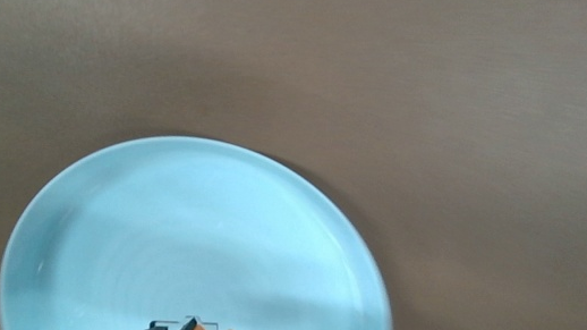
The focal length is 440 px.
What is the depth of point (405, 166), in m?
0.198
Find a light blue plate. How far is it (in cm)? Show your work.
Location: (160, 228)
Endpoints: (1, 278), (373, 261)
Size in pixels = √((373 − 1)² + (278 − 261)²) = 372 px
Real size ≈ 17.6 cm
Depth = focal length × real size ÷ size in pixels = 440 × 17.6 ÷ 372 = 20.8 cm
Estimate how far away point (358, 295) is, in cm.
20.9
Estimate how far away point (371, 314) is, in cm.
20.4
